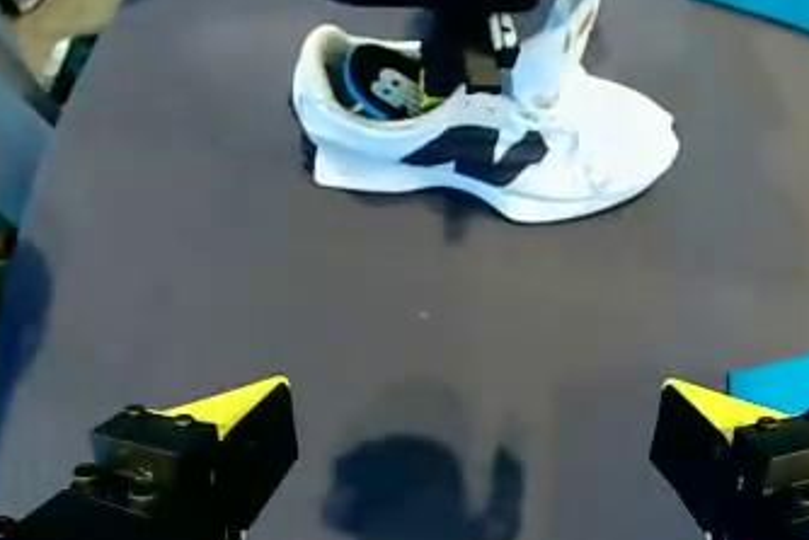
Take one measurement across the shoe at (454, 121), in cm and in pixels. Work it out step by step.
Real size ≈ 23.9 cm
Edges: (314, 149), (625, 87)
Apparent size = √((625 − 314)² + (149 − 87)²) = 317 px
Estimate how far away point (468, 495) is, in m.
0.312
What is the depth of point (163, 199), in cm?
37.0
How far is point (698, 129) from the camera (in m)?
0.443
